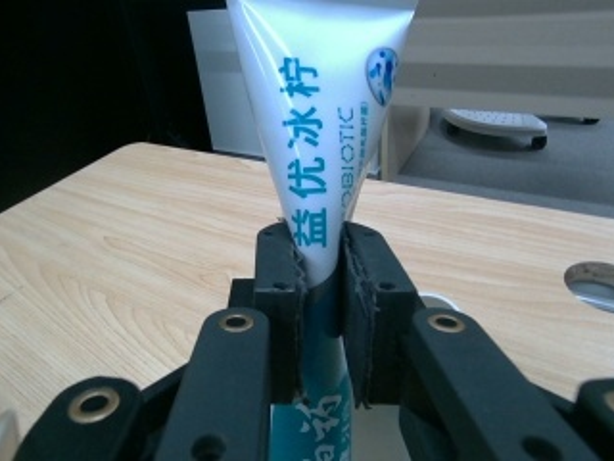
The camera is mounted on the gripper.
Seen from the camera, pixel 112,264 lies at a depth of 0.345 m.
The z-distance from the camera to pixel 403,129 is 1.647 m.
The distance from the camera to pixel 563,73 is 1.134 m.
Pixel 611,421 has a depth from the camera of 0.054 m.
Comparing pixel 494,337 with pixel 557,85, the nearer to the camera is pixel 494,337.
The distance from pixel 403,129 to pixel 557,85 is 0.575 m.
